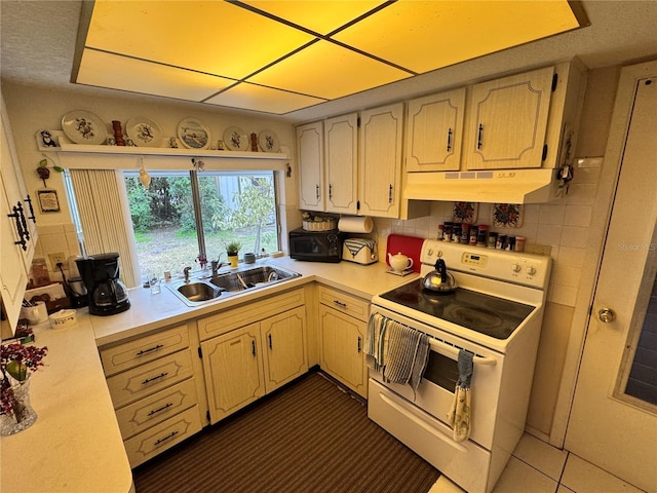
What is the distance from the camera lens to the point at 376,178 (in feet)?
6.92

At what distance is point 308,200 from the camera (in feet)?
8.86

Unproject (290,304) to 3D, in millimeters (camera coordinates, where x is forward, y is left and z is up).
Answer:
(2178, 287, -432)

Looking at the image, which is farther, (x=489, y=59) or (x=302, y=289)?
(x=302, y=289)

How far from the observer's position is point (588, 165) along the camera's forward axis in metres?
1.48

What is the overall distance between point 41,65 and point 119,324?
1236 millimetres

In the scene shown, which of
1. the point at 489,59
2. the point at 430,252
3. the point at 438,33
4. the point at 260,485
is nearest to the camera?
the point at 438,33

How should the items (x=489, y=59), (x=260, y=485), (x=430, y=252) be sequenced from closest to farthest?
(x=489, y=59) < (x=260, y=485) < (x=430, y=252)

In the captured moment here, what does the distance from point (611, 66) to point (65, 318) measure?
2979 mm

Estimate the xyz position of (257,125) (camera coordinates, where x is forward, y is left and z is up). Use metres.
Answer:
(2.47, 0.60, 1.02)

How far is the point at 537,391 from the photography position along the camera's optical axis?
1.79 meters

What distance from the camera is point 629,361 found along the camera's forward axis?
1.50 m

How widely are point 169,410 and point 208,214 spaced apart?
4.67 feet

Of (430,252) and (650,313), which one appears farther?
(430,252)

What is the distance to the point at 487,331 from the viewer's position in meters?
1.38

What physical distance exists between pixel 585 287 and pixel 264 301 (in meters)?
1.89

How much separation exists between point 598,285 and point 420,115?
1.34 meters

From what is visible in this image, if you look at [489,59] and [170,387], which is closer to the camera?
[489,59]

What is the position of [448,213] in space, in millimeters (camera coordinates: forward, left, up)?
(2045, -837, 234)

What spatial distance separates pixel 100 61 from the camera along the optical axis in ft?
3.91

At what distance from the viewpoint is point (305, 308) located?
7.54 feet

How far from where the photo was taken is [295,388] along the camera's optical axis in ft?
7.57

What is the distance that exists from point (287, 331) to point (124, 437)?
1080 millimetres
